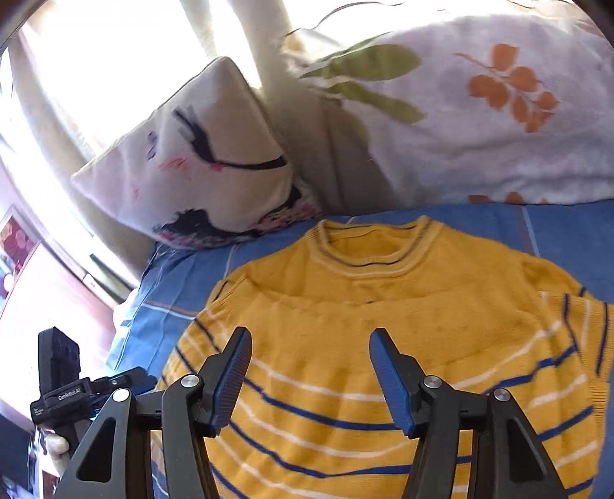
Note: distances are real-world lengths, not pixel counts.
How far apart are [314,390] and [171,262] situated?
411 mm

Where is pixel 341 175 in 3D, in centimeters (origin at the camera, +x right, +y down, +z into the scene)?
(4.8, -10.6, 34.4)

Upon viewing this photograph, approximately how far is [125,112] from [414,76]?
1.446ft

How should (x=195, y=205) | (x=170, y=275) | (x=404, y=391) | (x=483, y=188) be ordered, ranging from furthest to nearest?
(x=170, y=275)
(x=195, y=205)
(x=483, y=188)
(x=404, y=391)

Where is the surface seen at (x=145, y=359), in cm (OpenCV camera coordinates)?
(-27.2, 17.8, 32.4)

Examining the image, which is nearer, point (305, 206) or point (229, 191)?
point (229, 191)

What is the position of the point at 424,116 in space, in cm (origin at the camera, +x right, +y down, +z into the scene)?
(10.0, -11.6, 17.7)

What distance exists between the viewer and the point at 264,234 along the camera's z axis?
36.1 centimetres

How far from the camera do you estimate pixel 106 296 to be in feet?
3.707

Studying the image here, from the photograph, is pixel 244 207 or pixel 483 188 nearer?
pixel 483 188

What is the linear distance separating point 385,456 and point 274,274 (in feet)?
0.712

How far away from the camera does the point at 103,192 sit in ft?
0.938

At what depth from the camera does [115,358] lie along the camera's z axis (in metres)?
0.368

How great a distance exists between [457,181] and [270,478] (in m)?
0.319

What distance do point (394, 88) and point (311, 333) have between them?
0.219 meters

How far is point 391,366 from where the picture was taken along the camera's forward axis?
80mm

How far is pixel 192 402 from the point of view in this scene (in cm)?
6.3

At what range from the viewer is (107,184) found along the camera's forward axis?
0.274 metres

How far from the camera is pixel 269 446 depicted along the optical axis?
5.83 inches

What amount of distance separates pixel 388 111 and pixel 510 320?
7.74 inches

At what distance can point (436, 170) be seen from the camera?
8.81 inches

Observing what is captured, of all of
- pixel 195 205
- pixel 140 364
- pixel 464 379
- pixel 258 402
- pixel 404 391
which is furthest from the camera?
pixel 140 364

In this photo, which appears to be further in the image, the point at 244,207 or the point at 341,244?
the point at 244,207
